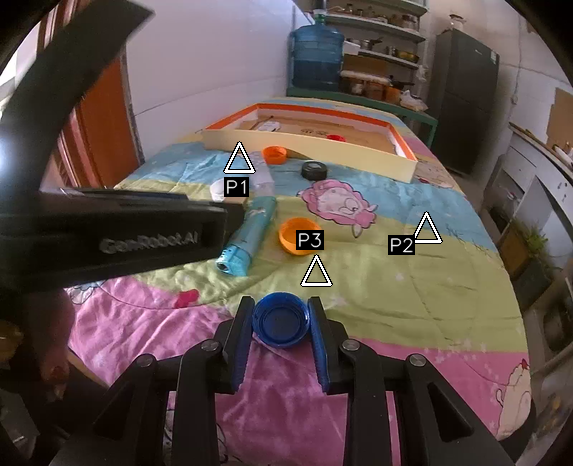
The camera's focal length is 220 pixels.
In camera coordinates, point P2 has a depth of 18.7 cm.
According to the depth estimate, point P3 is 15.0 cm from the camera.
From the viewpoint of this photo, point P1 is 26.2 cm away.
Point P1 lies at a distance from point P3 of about 18.7 cm.
